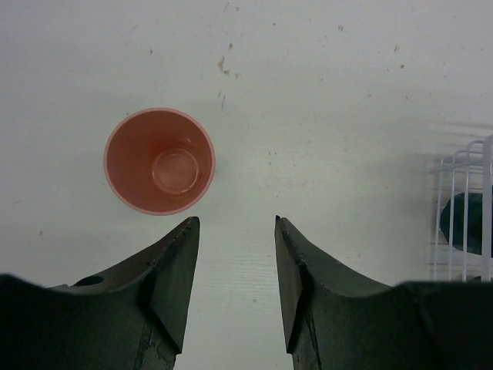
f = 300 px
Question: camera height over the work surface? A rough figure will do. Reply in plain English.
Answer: The camera is at 0.40 metres.

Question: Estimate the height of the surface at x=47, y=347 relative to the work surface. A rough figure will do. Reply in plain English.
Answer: It's 0.36 metres up.

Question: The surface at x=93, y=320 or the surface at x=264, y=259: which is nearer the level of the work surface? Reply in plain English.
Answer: The surface at x=264, y=259 is lower.

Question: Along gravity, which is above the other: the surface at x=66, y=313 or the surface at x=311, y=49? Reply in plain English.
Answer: The surface at x=66, y=313 is higher.

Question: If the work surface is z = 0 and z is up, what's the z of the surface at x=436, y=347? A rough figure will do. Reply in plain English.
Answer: It's 0.37 metres up.

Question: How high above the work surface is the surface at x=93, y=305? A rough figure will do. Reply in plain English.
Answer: It's 0.35 metres up.

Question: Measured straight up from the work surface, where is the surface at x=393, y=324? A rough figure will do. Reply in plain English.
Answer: Its height is 0.36 metres.

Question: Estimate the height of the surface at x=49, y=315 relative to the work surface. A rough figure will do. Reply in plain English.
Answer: It's 0.36 metres up.

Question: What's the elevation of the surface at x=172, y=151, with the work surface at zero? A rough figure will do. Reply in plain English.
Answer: Its height is 0.02 metres.

